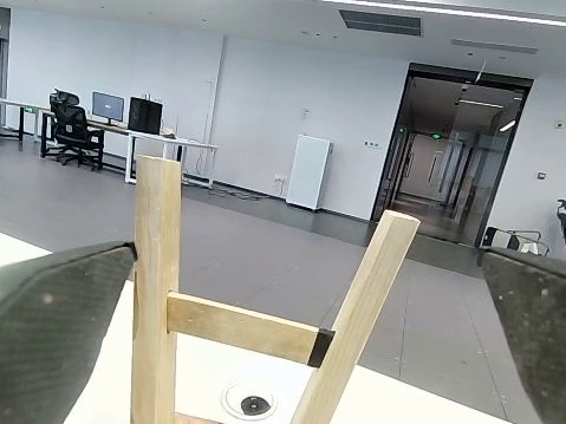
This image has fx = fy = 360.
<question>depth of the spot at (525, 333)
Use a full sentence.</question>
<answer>The spot at (525, 333) is at a depth of 71 mm.</answer>
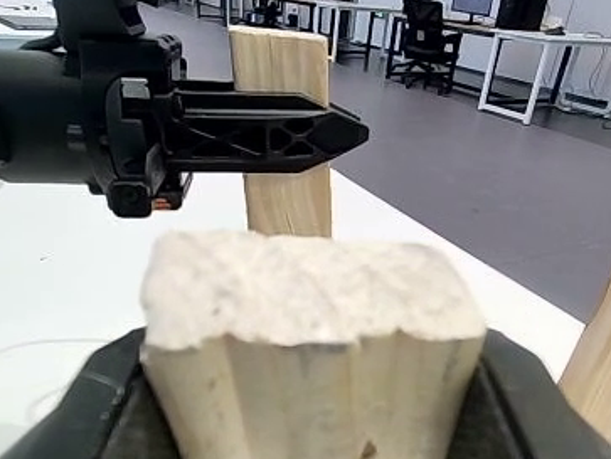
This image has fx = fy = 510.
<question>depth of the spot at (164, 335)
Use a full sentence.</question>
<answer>The spot at (164, 335) is at a depth of 66 mm.</answer>
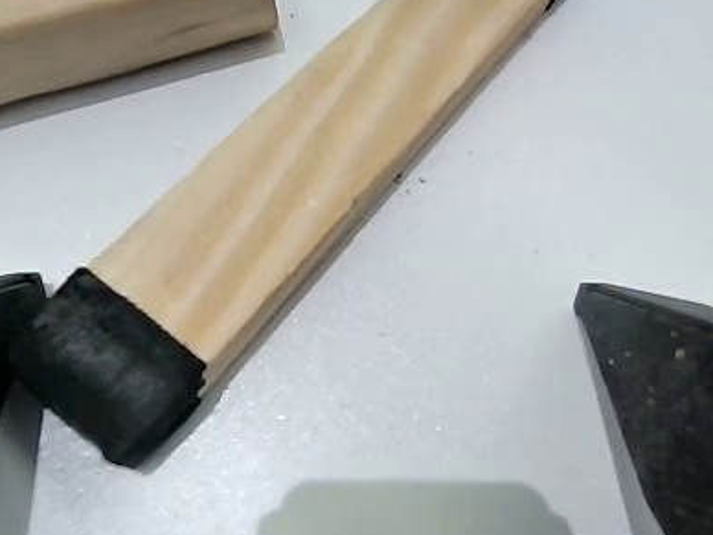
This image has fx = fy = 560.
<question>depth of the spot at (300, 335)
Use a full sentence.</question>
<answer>The spot at (300, 335) is at a depth of 100 mm.</answer>
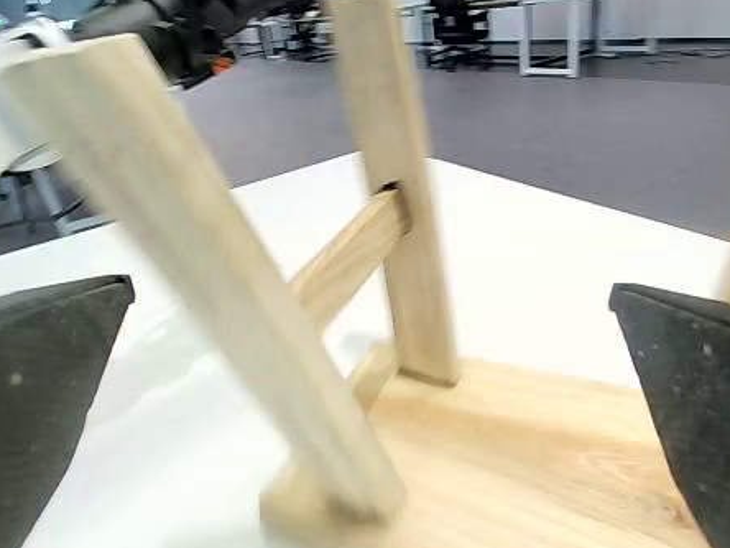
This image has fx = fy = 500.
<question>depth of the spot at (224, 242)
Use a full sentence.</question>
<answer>The spot at (224, 242) is at a depth of 146 mm.</answer>
